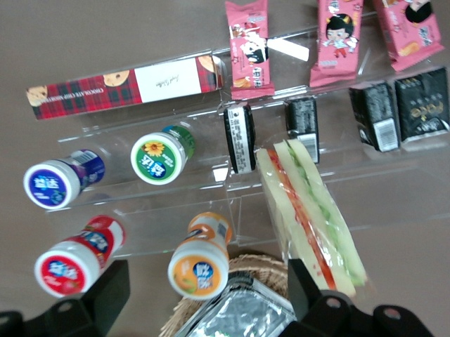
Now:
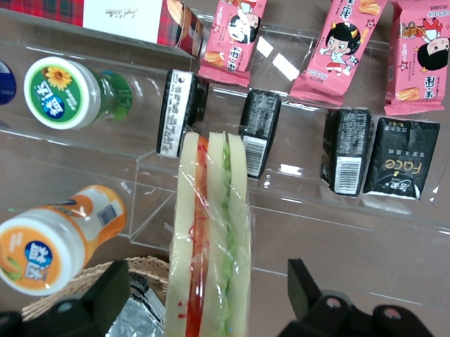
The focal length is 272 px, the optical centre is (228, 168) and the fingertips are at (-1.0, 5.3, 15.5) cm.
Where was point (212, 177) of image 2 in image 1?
[292, 175]
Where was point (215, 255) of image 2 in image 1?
[321, 227]
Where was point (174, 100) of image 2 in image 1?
[236, 130]
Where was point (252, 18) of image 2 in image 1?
[261, 41]
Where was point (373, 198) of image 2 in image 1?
[412, 143]
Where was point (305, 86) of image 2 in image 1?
[321, 75]
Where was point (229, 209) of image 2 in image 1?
[314, 193]
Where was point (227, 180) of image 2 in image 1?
[303, 173]
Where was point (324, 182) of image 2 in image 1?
[367, 145]
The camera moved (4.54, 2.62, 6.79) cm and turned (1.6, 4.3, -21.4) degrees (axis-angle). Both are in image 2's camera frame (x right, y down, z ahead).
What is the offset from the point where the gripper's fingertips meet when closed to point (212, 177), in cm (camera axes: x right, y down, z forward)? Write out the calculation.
Same point in image 1: (292, 175)
Lens distortion: small
Corrected for the turn = (292, 175) rotated by (-1.6, -4.3, 21.4) degrees = (263, 201)
Shift in x = 263 - 212 = 51 px
Pixels from centre = 263 - 228 = 35 px
Depth = (focal length × move right - pixels from centre × move ahead) / shift = (272 × 4.54 - 35 × 6.79) / 51 = (1234.88 - 237.65) / 51 = 997.23 / 51 = 19.6 cm
Right of the camera = (x - centre x) × depth / focal length = (212 - 228) × 19.6 / 272 = -1.2 cm
Down from the camera = (y - centre y) × depth / focal length = (177 - 168) × 19.6 / 272 = 0.6 cm
Offset = (right, down, depth) - fingertips = (-1.2, 0.6, 19.6) - (-1.0, 5.3, 15.5) = (-0.2, -4.7, 4.1) cm
Between the fingers? no
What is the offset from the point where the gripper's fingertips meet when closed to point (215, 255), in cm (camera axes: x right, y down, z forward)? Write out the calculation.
Same point in image 1: (321, 227)
Lens distortion: small
Corrected for the turn = (321, 227) rotated by (-1.6, -4.3, 21.4) degrees = (271, 260)
Shift in x = 271 - 215 = 56 px
Pixels from centre = 271 - 228 = 43 px
Depth = (focal length × move right - pixels from centre × move ahead) / shift = (272 × 4.54 - 43 × 6.79) / 56 = (1234.88 - 291.97) / 56 = 942.91 / 56 = 16.8 cm
Right of the camera = (x - centre x) × depth / focal length = (215 - 228) × 16.8 / 272 = -0.8 cm
Down from the camera = (y - centre y) × depth / focal length = (255 - 168) × 16.8 / 272 = 5.4 cm
Offset = (right, down, depth) - fingertips = (-0.8, 5.4, 16.8) - (-1.0, 5.3, 15.5) = (0.2, 0.1, 1.3) cm
Between the fingers? maybe
